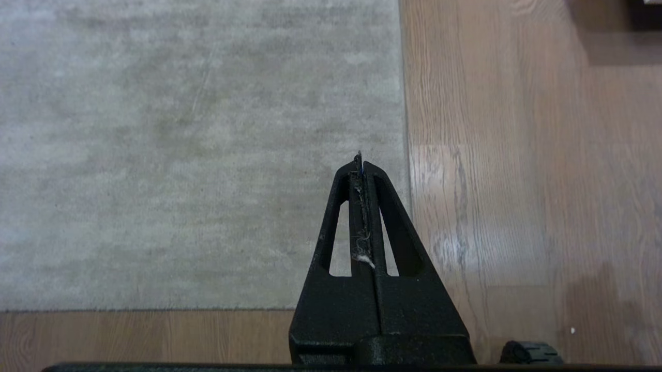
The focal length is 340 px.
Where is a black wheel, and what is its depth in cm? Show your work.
Position in the image: (520, 353)
Endpoints: (501, 352), (558, 354)
Apparent size = sqrt((558 - 501)**2 + (354 - 352)**2) = 57 px
Actual size ~ 10.1 cm
Depth = focal length * actual size / apparent size = 340 * 10.1 / 57 = 60.2 cm
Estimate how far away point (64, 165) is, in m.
0.719
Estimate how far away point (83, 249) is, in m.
0.691
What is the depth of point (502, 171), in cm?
70.7
